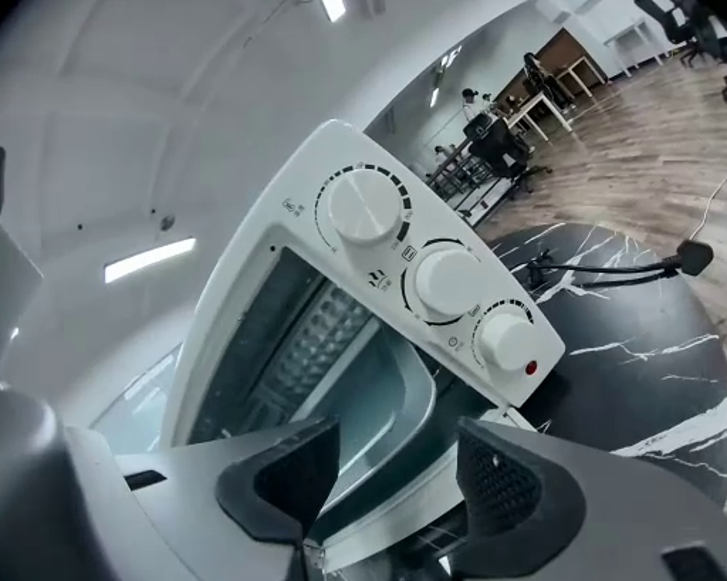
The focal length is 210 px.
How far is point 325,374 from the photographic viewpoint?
0.391 metres

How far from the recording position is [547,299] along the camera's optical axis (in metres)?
0.212

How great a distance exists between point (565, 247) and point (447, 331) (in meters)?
0.271

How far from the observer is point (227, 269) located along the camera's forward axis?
4.76 inches

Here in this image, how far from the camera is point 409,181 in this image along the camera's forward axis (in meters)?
0.115

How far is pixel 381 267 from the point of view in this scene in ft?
0.396

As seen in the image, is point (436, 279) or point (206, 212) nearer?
point (436, 279)

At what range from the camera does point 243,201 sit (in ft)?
10.233

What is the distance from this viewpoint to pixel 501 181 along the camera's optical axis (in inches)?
105.12

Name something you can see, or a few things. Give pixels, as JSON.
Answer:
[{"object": "plug", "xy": [696, 257]}, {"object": "round dark marble table", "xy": [638, 365]}]

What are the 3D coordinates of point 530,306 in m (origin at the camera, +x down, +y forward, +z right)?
(0.008, 0.125, 0.118)

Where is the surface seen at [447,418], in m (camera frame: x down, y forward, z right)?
(0.131, 0.186, 0.085)

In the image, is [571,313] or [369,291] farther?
[571,313]

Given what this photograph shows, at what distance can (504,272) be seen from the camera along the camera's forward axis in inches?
4.83

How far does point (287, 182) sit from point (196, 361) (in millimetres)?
132

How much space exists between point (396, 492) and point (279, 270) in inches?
9.44

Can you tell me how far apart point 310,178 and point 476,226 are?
3.299 metres

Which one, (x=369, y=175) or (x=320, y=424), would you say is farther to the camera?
(x=369, y=175)
